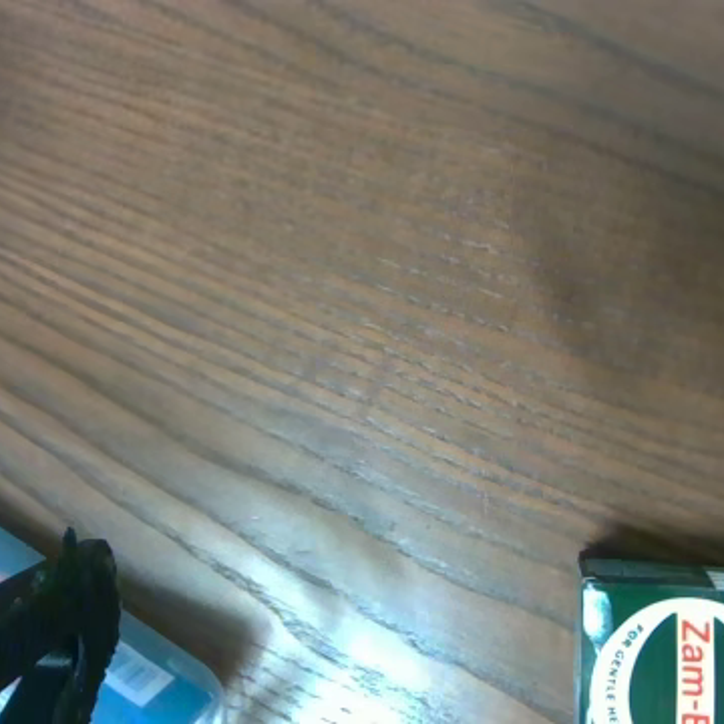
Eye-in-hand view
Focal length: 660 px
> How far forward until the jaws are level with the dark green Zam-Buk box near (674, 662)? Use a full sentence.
The fingertips would come level with the dark green Zam-Buk box near (674, 662) after a forward move of 58mm.
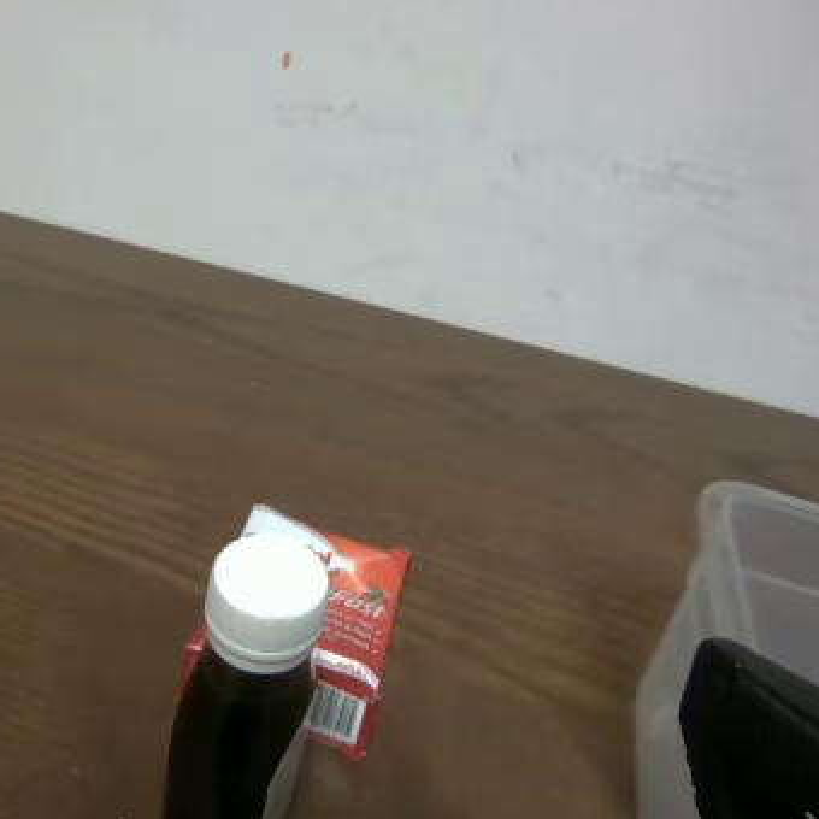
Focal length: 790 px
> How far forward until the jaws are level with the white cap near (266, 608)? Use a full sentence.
The fingertips would come level with the white cap near (266, 608) after a forward move of 75mm.
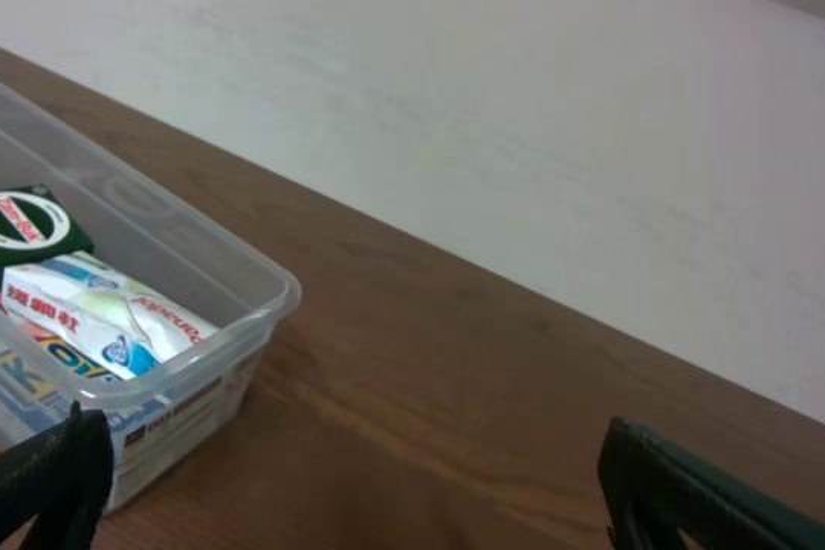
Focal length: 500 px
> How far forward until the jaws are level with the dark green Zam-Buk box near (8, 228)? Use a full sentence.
The fingertips would come level with the dark green Zam-Buk box near (8, 228) after a forward move of 205mm.
